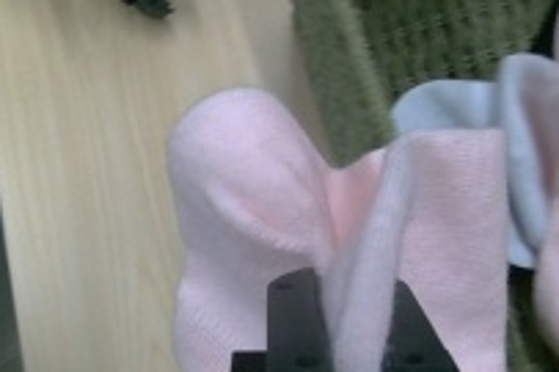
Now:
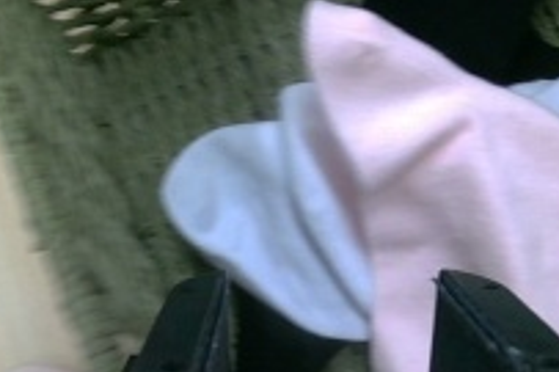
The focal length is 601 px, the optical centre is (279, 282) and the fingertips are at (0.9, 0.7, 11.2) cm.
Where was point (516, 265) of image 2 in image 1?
out of view
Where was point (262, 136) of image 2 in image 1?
[474, 92]
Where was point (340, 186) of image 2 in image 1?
[541, 139]
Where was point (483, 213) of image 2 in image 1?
out of view
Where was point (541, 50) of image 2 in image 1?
out of view
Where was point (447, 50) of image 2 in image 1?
out of view
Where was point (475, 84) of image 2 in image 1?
out of view
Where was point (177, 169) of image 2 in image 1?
[398, 107]
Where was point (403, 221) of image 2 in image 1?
out of view
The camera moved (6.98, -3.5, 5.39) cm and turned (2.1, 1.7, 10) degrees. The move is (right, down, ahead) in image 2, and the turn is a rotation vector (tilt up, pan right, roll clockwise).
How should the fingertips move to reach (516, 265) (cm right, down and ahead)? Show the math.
Match in image 1: out of view, so can't triangulate
Depth by eye ≈ 17.3 cm
Right of the camera = (x − centre x) × depth / focal length = (516 − 279) × 17.3 / 601 = 6.8 cm
Down from the camera = (y − centre y) × depth / focal length = (265 − 282) × 17.3 / 601 = -0.5 cm
From the fingertips = (right, down, depth) − fingertips = (6.8, -0.5, 17.3) − (0.9, 0.7, 11.2) = (5.9, -1.2, 6.1) cm
If I closed now, would that point be between the fingertips? no
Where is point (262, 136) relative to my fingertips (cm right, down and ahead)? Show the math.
Match in image 1: (474, 92)
Lens distortion: small
With the camera's turn undone = (474, 92) rotated by (-2.1, -1.7, -10) degrees = (419, 89)
Disparity in x = 419 − 262 = 157 px
Pixels from centre = 419 − 279 = 140 px
Depth = (focal length × move right − pixels from centre × move ahead) / disparity = (601 × 6.98 − 140 × 5.39) / 157 = (4194.98 − 754.6) / 157 = 3440.38 / 157 = 21.9 cm
Right of the camera = (x − centre x) × depth / focal length = (262 − 279) × 21.9 / 601 = -0.6 cm
Down from the camera = (y − centre y) × depth / focal length = (136 − 282) × 21.9 / 601 = -5.3 cm
From the fingertips = (right, down, depth) − fingertips = (-0.6, -5.3, 21.9) − (0.9, 0.7, 11.2) = (-1.5, -6.0, 10.7) cm
If I closed now, would that point be between the fingertips? no
